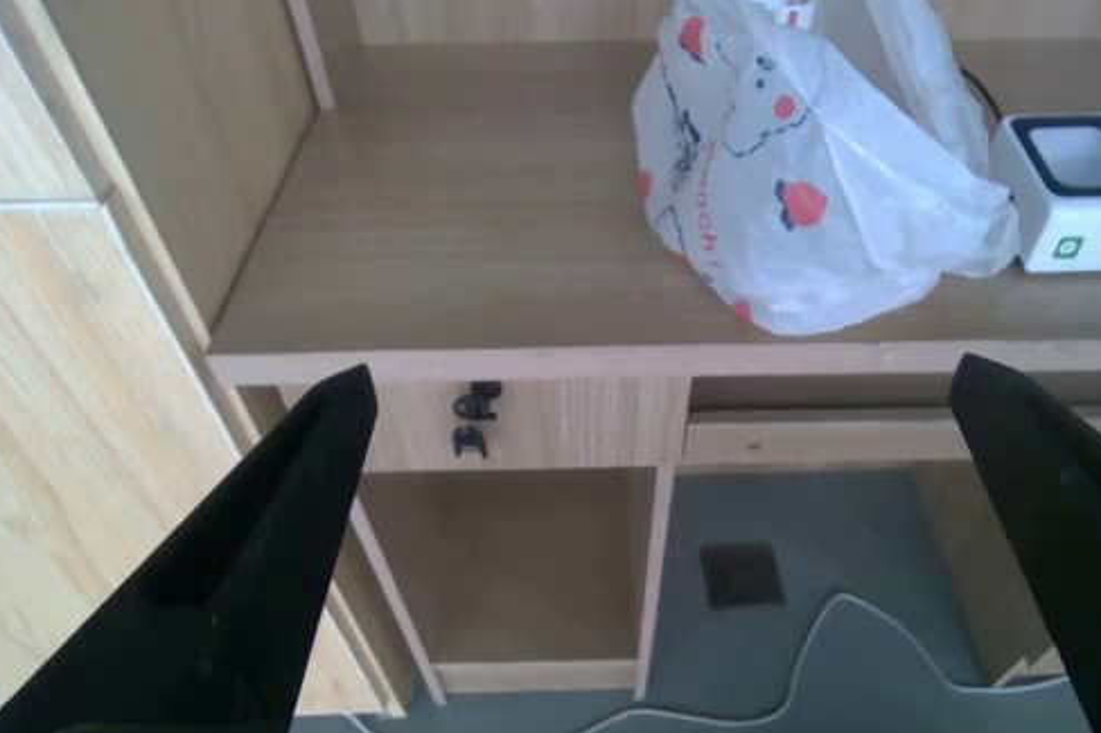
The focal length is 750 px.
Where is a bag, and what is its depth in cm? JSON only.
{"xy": [824, 199], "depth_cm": 38.2}
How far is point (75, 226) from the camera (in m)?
0.386
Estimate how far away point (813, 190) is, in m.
0.380
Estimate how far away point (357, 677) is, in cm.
78.8
